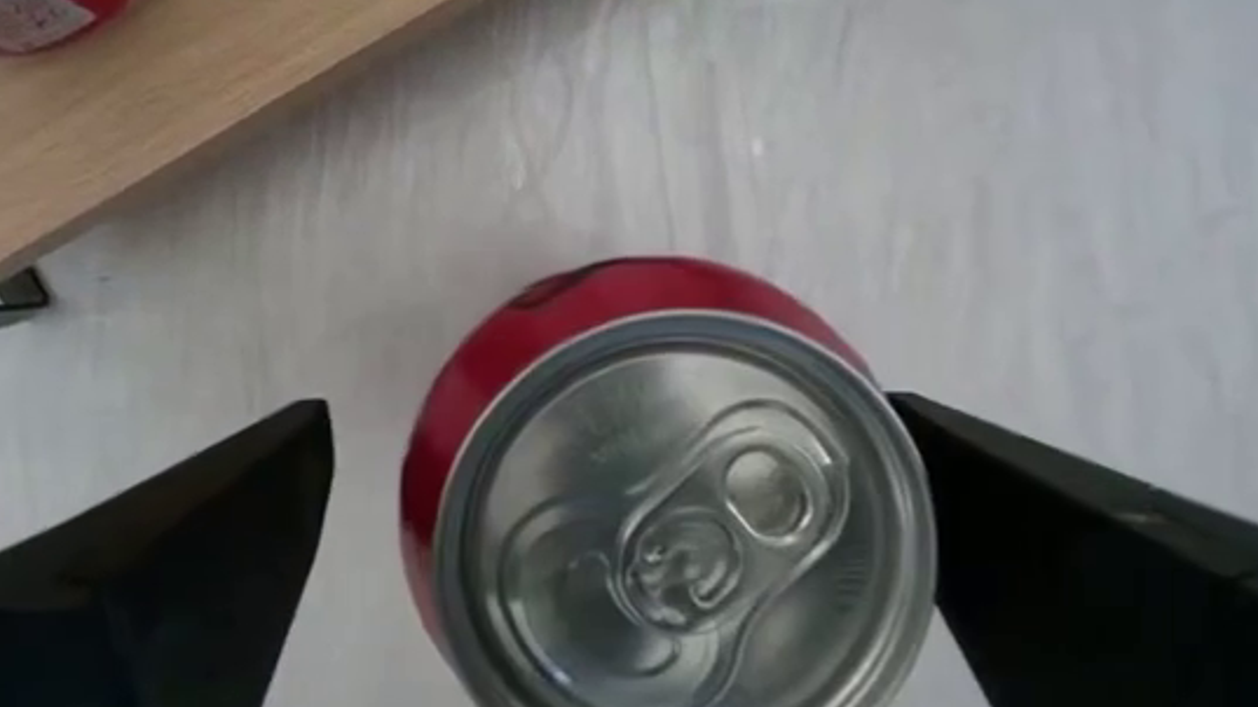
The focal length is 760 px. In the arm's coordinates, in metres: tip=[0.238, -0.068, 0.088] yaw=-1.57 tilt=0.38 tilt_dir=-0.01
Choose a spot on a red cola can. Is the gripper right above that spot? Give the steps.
Red cola can: pixel (666, 492)
Where the gripper would land: (601, 443)
Error right in the picture ≈ 0.004 m
Error up in the picture ≈ -0.001 m
Picture right, in the arm's axes = (cos(yaw), sin(yaw)) = (cos(-1.57), sin(-1.57)) = (0.001, -1.000)
Picture up, in the arm's axes = (-sin(yaw), cos(yaw)) = (1.000, 0.001)
Move = error right × picture right + error up × picture up = 0.004 × (0.001, -1.000) + (-0.001) × (1.000, 0.001) = (-0.001, -0.004) m
Goal = tip + move = (0.238, -0.068) + (-0.001, -0.004) = (0.237, -0.072) m
Distance to move = √((-0.001)² + (-0.004)²) = 0.004 m
Lined up (within 0.02 m)? 0.004 < 0.02, so yes
